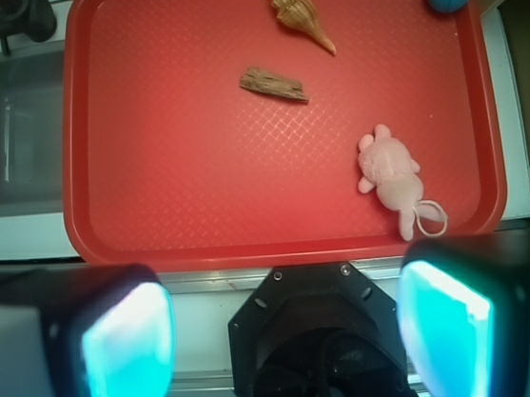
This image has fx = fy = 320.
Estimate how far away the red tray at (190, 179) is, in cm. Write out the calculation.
Real span ~ 43.3 cm
Opposite edges: (64, 124), (493, 93)
Span in the image = sqrt((493 - 64)**2 + (124 - 93)**2) = 430 px
Depth = focal length * real span / span in the image = 320 * 43.3 / 430 = 32.2 cm
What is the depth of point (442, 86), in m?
0.32
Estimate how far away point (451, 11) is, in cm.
32.3
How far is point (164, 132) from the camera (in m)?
0.32
